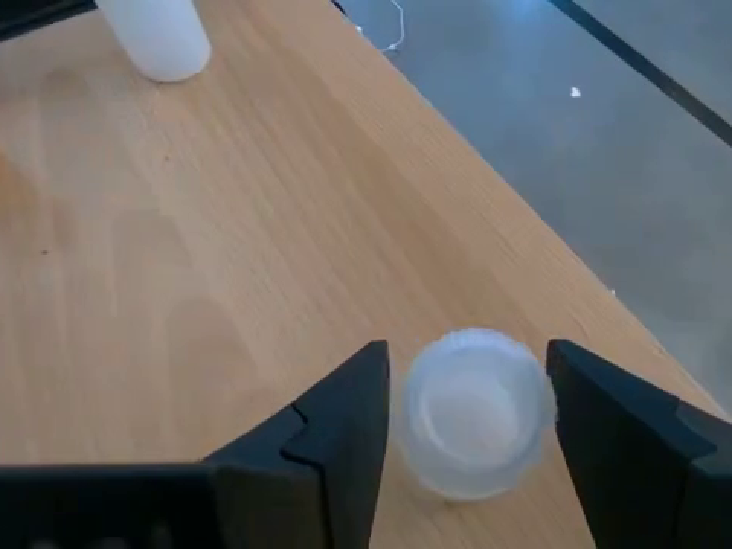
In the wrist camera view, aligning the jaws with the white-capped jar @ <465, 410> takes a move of 3 millimeters to the left and 4 millimeters down.
